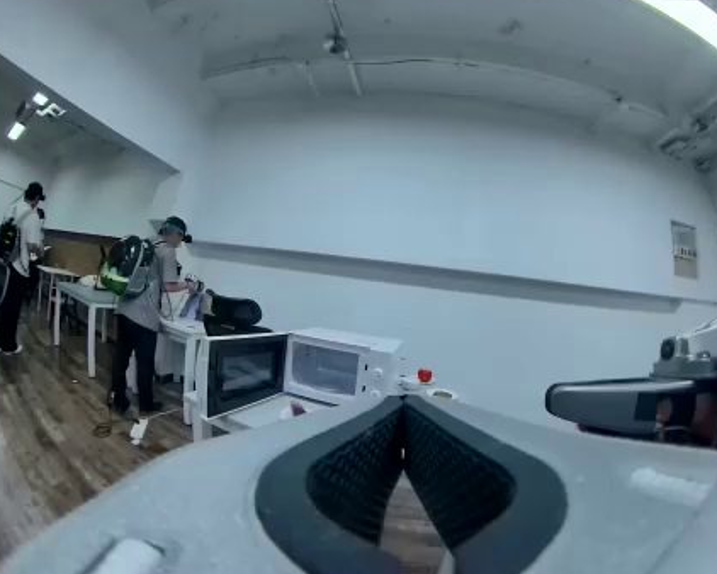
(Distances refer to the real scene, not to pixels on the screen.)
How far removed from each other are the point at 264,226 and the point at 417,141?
1.583 m

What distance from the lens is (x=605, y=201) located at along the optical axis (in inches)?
61.62

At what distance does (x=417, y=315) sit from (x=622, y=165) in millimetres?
2535

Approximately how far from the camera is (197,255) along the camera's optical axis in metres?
2.637

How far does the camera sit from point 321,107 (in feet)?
7.529

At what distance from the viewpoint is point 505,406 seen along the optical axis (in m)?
1.806

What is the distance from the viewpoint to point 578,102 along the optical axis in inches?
58.04

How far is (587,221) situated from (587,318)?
0.856 metres

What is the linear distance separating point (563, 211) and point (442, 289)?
1.261 meters

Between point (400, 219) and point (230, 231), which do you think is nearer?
point (400, 219)

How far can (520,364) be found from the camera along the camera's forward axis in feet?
5.889

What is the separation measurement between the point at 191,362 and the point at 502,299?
2.500 m

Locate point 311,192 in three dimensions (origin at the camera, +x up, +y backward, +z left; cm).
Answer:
(83.4, -222.6, 43.4)

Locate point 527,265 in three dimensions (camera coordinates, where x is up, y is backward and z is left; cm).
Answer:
(15.5, -173.2, -131.9)

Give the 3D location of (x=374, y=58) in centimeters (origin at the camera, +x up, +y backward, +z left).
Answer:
(191.8, -170.4, -5.4)

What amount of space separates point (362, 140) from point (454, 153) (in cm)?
84.5

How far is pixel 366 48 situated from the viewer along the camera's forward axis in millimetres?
1688

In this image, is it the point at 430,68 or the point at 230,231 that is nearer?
the point at 430,68

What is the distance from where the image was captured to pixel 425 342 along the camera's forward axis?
200.0cm

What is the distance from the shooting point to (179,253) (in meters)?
2.594

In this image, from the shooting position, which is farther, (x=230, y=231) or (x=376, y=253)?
(x=230, y=231)
